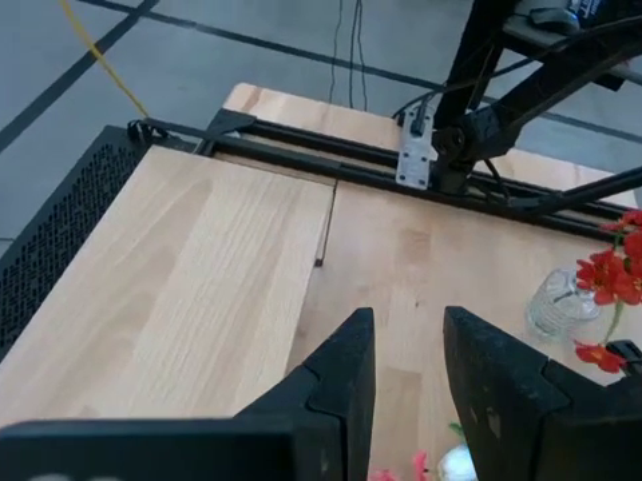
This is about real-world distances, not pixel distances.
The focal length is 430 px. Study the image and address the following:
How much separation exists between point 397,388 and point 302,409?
461 millimetres

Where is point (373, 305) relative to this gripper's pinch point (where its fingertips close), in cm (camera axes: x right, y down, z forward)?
(4.7, 6.3, 44.4)

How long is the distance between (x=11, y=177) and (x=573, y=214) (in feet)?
6.201

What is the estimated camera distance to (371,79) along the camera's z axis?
7.689 feet

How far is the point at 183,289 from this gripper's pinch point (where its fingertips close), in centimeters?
30.2

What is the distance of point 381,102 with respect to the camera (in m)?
2.236

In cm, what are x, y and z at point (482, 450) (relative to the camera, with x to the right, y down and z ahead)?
(3.0, 3.9, 7.7)

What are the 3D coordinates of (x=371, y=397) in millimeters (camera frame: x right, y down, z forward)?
(10, 32, 88)

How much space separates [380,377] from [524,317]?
0.222 metres

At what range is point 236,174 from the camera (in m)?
0.461

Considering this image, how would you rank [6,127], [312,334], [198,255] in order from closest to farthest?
[198,255]
[312,334]
[6,127]

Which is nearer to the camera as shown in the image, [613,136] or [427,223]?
[427,223]

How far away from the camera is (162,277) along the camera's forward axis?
38.2cm

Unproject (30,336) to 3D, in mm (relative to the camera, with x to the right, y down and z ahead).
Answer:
(-214, 71, 341)

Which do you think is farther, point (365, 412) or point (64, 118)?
point (64, 118)

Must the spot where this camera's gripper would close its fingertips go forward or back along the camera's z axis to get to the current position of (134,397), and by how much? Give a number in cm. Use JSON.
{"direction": "forward", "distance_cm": 21.4}

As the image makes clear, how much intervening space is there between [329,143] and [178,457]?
68.8 centimetres

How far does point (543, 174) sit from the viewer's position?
0.737 meters

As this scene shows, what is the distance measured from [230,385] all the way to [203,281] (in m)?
0.095

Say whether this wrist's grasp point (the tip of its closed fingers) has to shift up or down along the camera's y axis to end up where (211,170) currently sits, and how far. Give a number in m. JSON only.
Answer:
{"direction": "up", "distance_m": 0.093}

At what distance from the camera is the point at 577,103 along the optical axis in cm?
244.1

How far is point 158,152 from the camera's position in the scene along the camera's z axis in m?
0.468

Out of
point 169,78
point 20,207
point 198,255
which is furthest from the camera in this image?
point 169,78

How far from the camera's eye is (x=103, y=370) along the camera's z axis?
331 millimetres

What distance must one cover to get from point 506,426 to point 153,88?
2.315 metres

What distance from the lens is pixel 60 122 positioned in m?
1.921

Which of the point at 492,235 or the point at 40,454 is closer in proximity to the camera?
the point at 40,454
